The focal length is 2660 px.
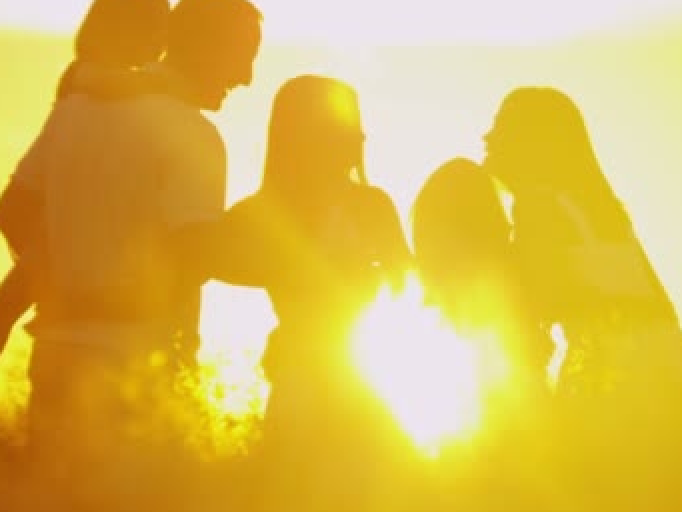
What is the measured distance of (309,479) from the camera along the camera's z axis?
976cm

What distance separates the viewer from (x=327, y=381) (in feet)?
31.7

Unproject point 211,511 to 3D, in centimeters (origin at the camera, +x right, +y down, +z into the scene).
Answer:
(-46, 89, 933)

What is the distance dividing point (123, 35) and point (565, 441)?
240cm

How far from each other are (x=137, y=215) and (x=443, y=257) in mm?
1617

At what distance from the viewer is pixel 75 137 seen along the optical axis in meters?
9.81

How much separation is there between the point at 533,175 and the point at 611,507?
183cm

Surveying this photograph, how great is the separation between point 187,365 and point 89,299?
0.45 metres

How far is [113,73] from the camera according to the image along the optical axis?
983 cm

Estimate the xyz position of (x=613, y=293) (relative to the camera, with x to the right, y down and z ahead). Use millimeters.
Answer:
(1128, 154, 11006)

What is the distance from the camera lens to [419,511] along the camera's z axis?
9593 mm

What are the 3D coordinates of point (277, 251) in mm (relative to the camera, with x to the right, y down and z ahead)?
(-233, -18, 9678)

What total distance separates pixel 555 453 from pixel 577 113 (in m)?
1.50

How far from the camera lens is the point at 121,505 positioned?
30.8 feet

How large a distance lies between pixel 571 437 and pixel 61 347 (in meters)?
2.12

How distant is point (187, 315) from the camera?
396 inches

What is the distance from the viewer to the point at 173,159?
9.74m

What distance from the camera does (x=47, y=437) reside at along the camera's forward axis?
9952 mm
